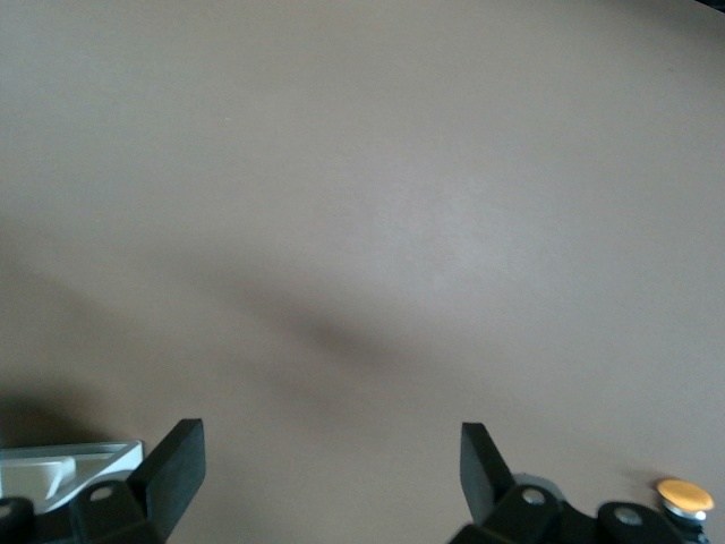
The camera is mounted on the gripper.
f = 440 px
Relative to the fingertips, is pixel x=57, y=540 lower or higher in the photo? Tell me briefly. Pixel x=57, y=540 is lower in the photo.
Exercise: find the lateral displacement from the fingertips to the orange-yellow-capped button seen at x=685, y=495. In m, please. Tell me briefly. Around 0.298 m right.
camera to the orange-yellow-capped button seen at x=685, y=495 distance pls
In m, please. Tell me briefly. Estimated at 0.387 m.
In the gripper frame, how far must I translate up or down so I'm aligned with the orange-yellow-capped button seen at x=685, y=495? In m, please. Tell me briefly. Moving 0.162 m down aligns it.
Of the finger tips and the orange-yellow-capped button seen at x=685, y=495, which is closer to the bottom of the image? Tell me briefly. The orange-yellow-capped button seen at x=685, y=495 is closer to the bottom edge than the finger tips.
